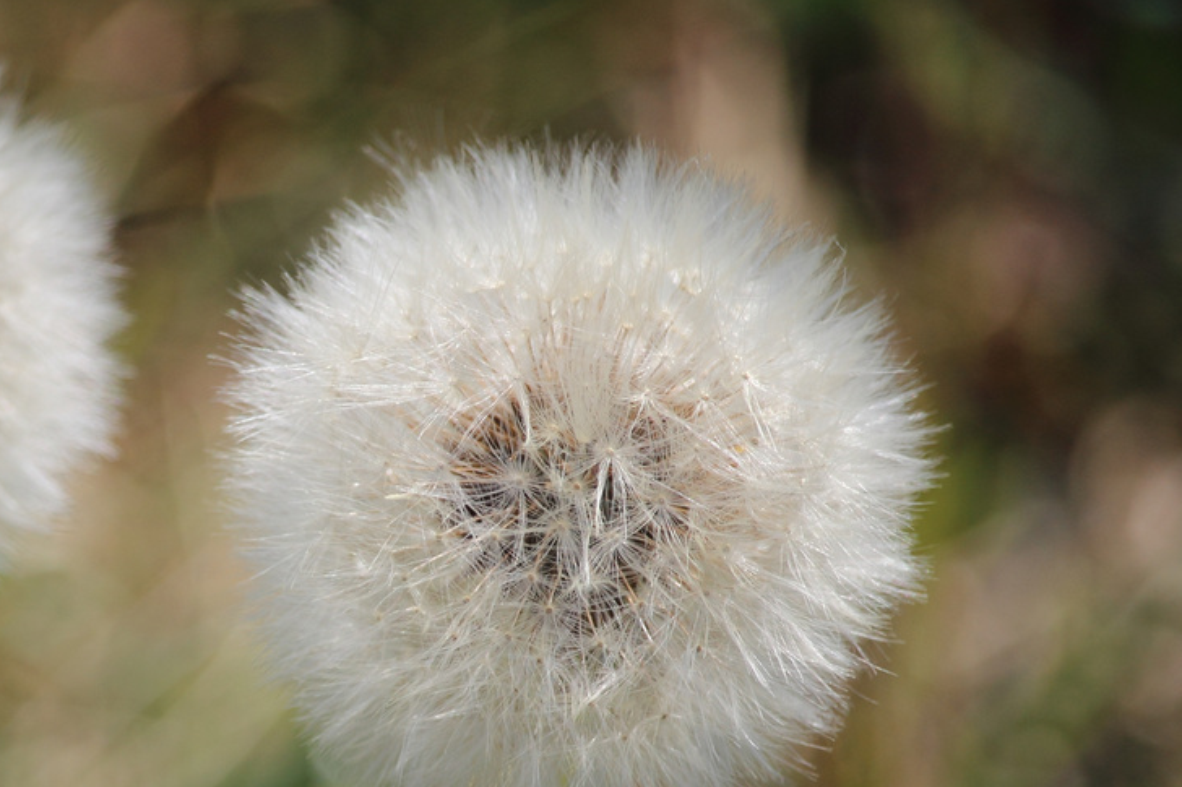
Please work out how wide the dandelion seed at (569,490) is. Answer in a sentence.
I'd say 4.1 centimeters.
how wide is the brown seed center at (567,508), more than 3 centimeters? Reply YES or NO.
NO
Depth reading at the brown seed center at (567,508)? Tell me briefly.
Maybe 15.3 centimeters.
